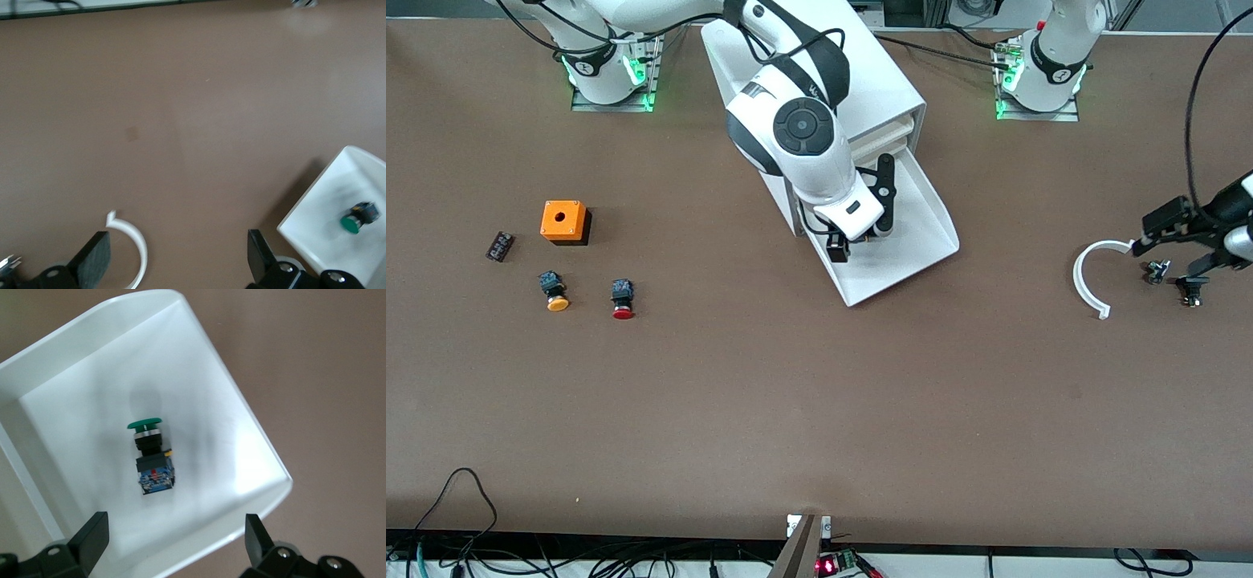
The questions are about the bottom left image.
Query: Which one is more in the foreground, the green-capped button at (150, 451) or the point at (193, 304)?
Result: the green-capped button at (150, 451)
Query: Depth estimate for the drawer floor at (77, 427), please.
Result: about 28.7 centimetres
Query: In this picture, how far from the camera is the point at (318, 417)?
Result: about 31.2 centimetres
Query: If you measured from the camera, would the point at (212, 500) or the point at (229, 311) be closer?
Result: the point at (212, 500)
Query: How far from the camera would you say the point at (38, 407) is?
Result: about 28.9 centimetres
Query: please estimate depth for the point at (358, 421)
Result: about 31.1 centimetres
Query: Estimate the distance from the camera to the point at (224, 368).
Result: about 28.0 centimetres
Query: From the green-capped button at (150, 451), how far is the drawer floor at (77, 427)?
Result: about 10.7 centimetres
